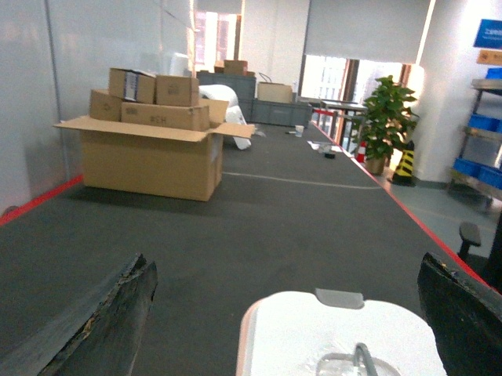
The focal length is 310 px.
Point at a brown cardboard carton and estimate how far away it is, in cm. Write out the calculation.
Pixel: (105, 105)
Edge pixels: (89, 103), (120, 106)
Size in the image = sqrt((120 - 89)**2 + (106 - 103)**2) = 31 px
True size ~ 10.8 cm
Distance from the camera = focal length * true size / size in the image = 310 * 10.8 / 31 = 108.0 cm
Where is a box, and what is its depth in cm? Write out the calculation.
Pixel: (128, 84)
Edge pixels: (109, 83), (154, 88)
Size in the image = sqrt((154 - 109)**2 + (88 - 83)**2) = 45 px
True size ~ 15.3 cm
Distance from the camera = focal length * true size / size in the image = 310 * 15.3 / 45 = 105.4 cm
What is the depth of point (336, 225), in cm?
104.2
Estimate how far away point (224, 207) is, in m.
1.095
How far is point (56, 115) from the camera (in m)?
1.097
